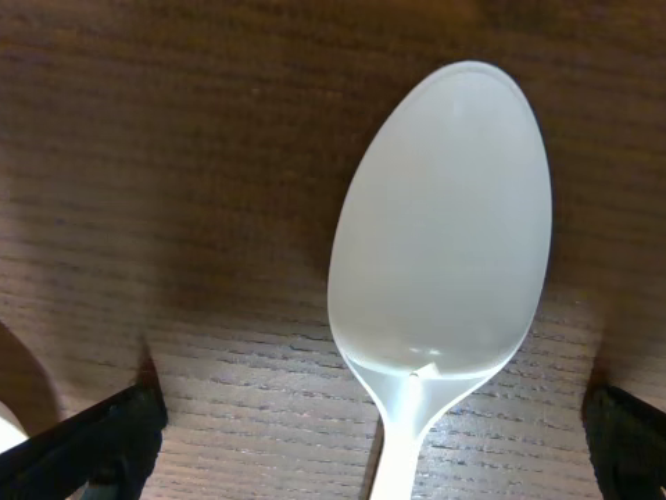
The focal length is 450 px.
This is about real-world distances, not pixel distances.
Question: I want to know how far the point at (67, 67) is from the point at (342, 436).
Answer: 8.6 cm.

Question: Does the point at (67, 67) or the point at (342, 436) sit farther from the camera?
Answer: The point at (342, 436).

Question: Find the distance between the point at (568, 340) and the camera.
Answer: 8.6 cm.

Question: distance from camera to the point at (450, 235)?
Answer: 7.3 cm.

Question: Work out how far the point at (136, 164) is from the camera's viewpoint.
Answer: 7.7 cm.

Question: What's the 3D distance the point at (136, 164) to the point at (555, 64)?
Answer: 6.9 cm.

